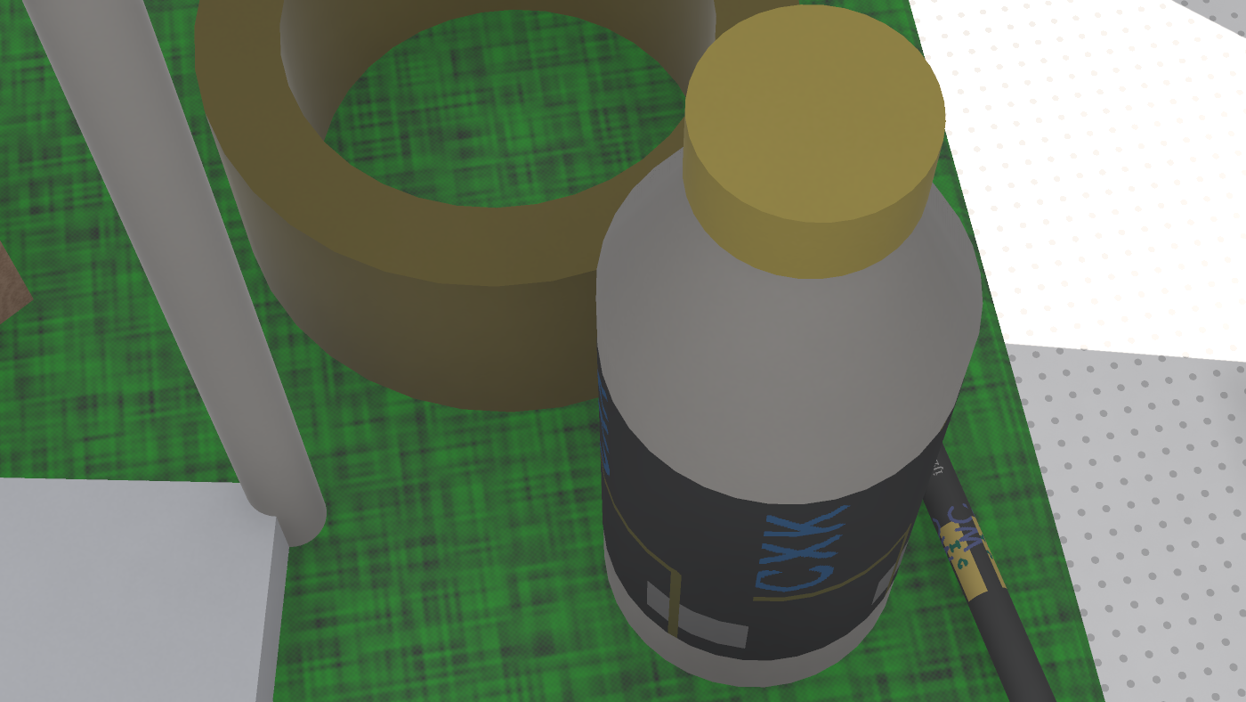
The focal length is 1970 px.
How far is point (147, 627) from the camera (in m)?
0.33
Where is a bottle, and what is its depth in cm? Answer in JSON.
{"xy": [780, 348], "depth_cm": 24.1}
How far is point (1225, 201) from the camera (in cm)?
119.4
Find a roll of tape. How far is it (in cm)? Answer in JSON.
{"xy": [400, 252], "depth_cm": 32.2}
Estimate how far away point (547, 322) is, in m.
0.33
